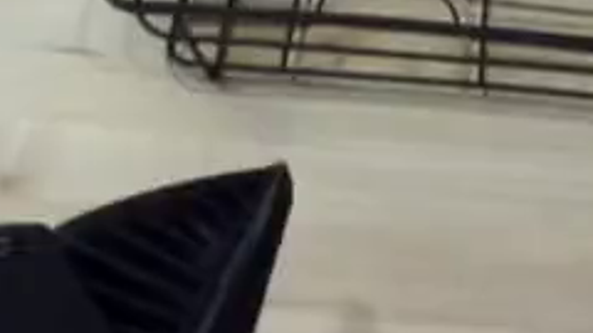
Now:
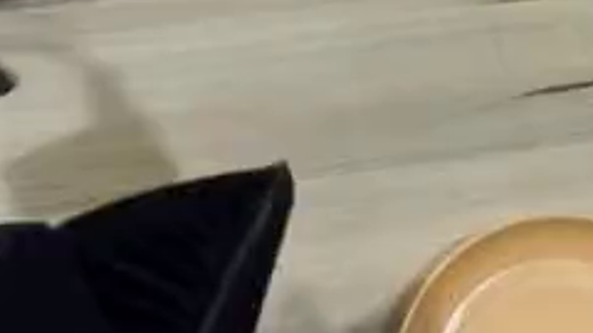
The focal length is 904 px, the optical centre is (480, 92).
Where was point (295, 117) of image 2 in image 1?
[480, 261]
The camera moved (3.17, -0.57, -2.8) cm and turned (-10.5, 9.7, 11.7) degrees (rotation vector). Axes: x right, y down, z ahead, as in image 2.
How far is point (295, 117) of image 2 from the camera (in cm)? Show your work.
Match in image 1: (480, 261)
Lens distortion: small
Corrected for the turn = (480, 261) rotated by (10.5, -9.7, -11.7) degrees = (345, 107)
Parallax in x = 345 - 295 = 50 px
Pixels from centre = 345 - 480 = -135 px
Depth = (focal length * move right - pixels from centre * move ahead) / parallax = (904 * 3.17 - (-135) * (-2.8)) / 50 = (2865.68 - 378) / 50 = 2487.68 / 50 = 49.8 cm
